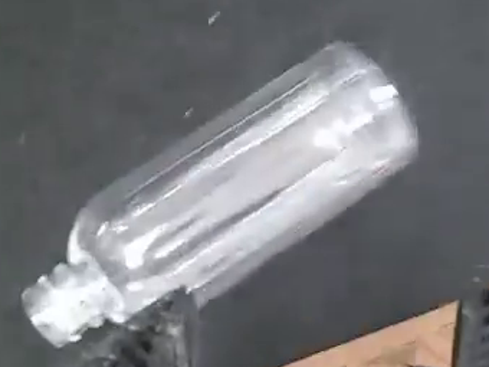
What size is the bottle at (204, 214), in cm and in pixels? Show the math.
Actual size ≈ 13.1 cm
Edge pixels: (33, 324), (396, 91)
Size in the image = √((396 − 33)² + (324 − 91)²) = 431 px
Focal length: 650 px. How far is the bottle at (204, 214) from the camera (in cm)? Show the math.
Depth = focal length × actual size ÷ size in the image = 650 × 13.1 ÷ 431 = 19.8 cm
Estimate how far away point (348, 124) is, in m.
0.203
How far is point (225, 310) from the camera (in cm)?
20.9
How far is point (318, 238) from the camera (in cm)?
21.3
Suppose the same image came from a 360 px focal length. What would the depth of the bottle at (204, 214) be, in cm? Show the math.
Depth = focal length × actual size ÷ size in the image = 360 × 13.1 ÷ 431 = 10.9 cm
